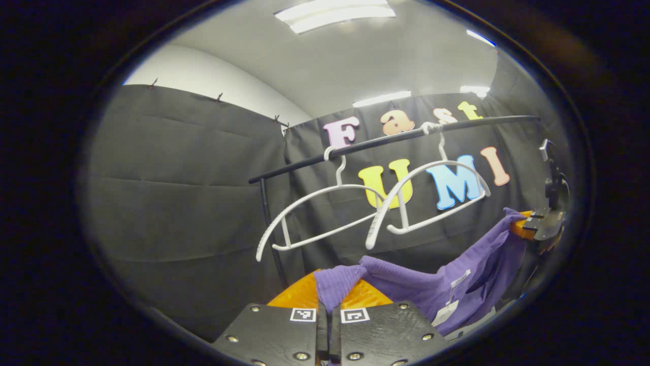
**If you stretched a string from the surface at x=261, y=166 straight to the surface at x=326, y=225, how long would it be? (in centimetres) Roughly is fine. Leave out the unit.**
67

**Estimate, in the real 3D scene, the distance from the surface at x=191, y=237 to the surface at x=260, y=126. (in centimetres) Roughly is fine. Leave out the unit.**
109

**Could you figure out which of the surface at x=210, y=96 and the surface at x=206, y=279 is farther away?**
surface at x=210, y=96

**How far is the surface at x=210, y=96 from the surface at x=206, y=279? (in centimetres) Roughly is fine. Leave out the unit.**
151

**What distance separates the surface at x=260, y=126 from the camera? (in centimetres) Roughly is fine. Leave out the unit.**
122

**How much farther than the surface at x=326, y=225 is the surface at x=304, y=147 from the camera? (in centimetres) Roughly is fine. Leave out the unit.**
23

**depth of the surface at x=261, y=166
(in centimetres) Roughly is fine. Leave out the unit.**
111

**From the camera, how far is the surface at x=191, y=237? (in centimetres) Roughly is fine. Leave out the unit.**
55

